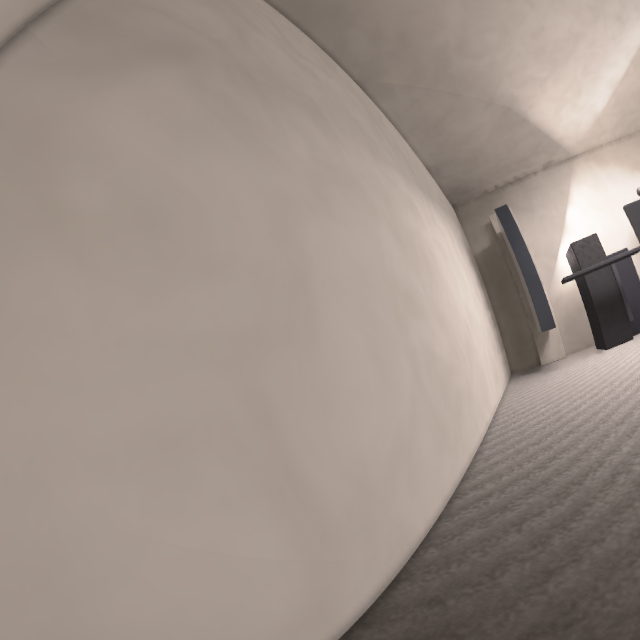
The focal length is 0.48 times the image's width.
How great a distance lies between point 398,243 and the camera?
1.12 m

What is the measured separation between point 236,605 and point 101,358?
12.53 inches

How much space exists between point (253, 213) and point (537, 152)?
4929mm

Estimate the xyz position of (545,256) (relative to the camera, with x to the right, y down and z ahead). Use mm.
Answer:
(3437, -968, 3724)

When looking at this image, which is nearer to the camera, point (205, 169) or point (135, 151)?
point (135, 151)

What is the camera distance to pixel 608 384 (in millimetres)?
1209

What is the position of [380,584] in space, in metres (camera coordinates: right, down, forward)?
(0.117, 0.510, 0.428)

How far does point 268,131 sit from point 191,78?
0.23 meters

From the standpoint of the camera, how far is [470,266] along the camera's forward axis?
130.78 inches

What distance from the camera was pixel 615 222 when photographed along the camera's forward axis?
294.0 cm

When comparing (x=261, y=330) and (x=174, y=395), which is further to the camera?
(x=261, y=330)

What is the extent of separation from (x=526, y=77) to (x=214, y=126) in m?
3.61

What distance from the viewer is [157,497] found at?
0.24m

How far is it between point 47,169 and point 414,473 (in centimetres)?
88.6

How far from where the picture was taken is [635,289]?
228.8 cm

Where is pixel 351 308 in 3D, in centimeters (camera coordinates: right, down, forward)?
(6.8, -2.5, 66.0)

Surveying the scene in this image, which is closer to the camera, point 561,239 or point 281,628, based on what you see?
point 281,628

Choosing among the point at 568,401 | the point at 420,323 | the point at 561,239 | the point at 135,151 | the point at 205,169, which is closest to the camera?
the point at 135,151

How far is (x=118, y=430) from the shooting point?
0.24 metres

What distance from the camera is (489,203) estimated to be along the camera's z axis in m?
4.29

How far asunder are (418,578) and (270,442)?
17.65 inches

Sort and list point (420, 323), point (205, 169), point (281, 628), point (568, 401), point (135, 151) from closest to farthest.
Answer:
point (281, 628)
point (135, 151)
point (205, 169)
point (420, 323)
point (568, 401)

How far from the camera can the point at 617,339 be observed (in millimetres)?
2247
